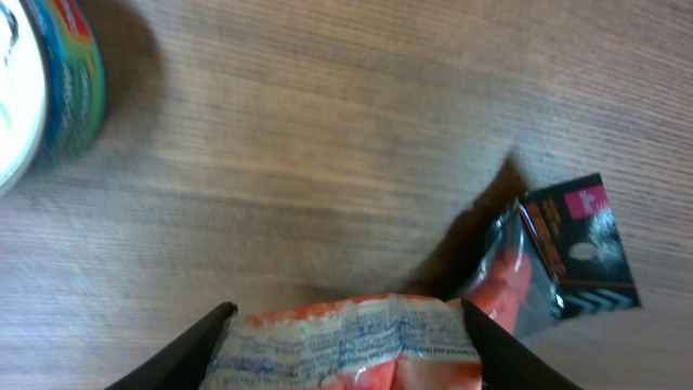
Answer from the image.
Input: Where along the depth axis is the point at [570, 241], counting from the camera?
A) 15 centimeters B) 7 centimeters C) 2 centimeters D) 3 centimeters
Output: A) 15 centimeters
Input: Where along the depth axis is the point at [301, 221], counting from the camera?
A) 28 centimeters B) 13 centimeters
Output: B) 13 centimeters
Input: Where along the depth axis is the point at [510, 237], counting from the camera?
A) 7 centimeters B) 4 centimeters C) 14 centimeters
Output: C) 14 centimeters
Input: Where along the depth axis is the point at [149, 335], counting from the camera?
A) 3 centimeters B) 7 centimeters C) 14 centimeters D) 2 centimeters
Output: C) 14 centimeters
Input: Where along the depth axis is the point at [336, 109], counting from the camera?
A) 13 centimeters B) 21 centimeters
Output: A) 13 centimeters
Input: Where along the depth axis is the point at [540, 51], counting from the camera?
A) 13 centimeters B) 9 centimeters
Output: A) 13 centimeters
